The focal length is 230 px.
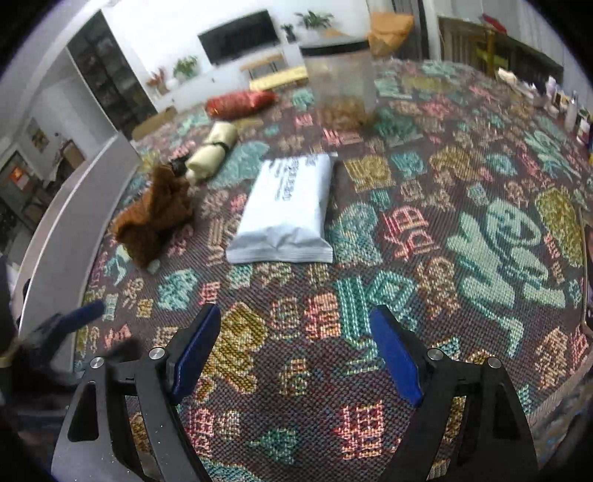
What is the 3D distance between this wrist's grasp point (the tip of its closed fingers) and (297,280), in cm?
4.0

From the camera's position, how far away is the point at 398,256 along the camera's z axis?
156mm

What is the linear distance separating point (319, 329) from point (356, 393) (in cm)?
5.0

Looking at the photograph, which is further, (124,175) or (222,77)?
(222,77)

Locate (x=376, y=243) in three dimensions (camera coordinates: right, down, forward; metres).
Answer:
(0.063, -0.002, 0.168)

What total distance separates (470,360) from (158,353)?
17.0 centimetres

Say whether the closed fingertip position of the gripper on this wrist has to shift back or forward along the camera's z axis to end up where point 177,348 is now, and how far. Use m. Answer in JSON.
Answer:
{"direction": "back", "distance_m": 0.057}

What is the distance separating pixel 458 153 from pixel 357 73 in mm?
146

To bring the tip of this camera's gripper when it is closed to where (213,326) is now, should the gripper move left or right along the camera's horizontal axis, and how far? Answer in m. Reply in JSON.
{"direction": "left", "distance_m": 0.039}

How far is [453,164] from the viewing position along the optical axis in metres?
0.188

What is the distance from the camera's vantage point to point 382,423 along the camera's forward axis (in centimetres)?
9.8

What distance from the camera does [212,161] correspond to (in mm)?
271

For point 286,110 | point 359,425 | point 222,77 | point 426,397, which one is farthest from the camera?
point 222,77

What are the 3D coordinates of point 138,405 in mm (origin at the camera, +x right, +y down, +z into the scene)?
(-141, 145, 133)

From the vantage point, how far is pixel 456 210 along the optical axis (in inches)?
6.28

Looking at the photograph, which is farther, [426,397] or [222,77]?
[222,77]

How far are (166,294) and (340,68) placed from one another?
0.982 ft

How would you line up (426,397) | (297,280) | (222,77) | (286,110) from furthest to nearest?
(222,77), (286,110), (297,280), (426,397)

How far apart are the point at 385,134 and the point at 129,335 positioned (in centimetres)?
36.8

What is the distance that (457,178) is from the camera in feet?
0.580

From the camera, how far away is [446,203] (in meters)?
0.166

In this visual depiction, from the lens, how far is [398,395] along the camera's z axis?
0.345ft

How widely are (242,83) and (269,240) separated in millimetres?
2898

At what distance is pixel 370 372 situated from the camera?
11.7 cm

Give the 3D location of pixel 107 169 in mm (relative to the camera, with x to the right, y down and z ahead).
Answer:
(-369, -150, 324)

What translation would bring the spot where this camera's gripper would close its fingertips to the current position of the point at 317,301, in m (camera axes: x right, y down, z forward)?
(0.015, 0.002, 0.027)

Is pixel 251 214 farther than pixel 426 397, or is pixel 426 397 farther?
pixel 251 214
